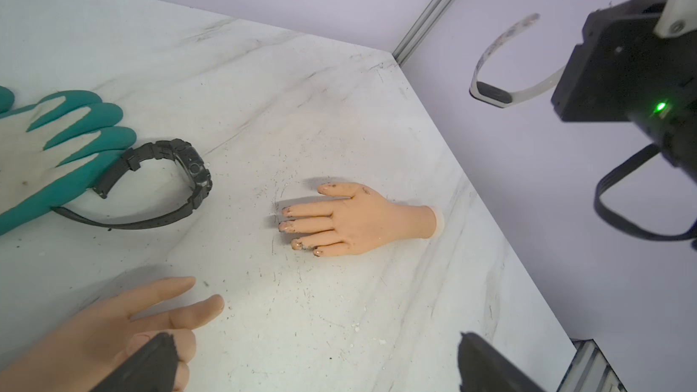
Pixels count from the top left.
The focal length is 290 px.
the black watch at (175, 150) forward distance from tips along the gripper's pointing direction (inches): 7.8
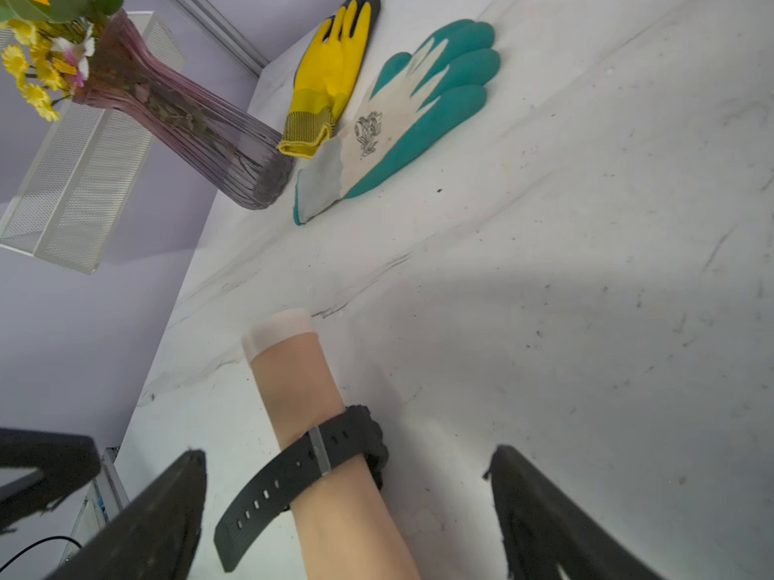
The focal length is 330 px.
the black rubber-strapped watch at (348, 436) forward distance from tips along the gripper's pointing direction (inches): 2.4
